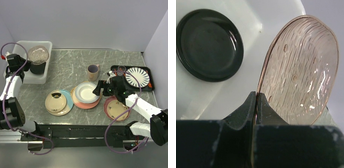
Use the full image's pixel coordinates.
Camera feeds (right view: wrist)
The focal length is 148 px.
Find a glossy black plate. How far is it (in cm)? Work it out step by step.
Position in the image: (208, 45)
Edges: (192, 11), (226, 79)
Apparent size = sqrt((226 - 192)^2 + (79 - 11)^2) = 76 px
Actual size ≈ 14.6 cm
Distance = focal length * actual size / apparent size = 148 * 14.6 / 76 = 28.4 cm
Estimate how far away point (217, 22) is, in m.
0.319
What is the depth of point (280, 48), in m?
0.167
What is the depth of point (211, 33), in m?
0.315
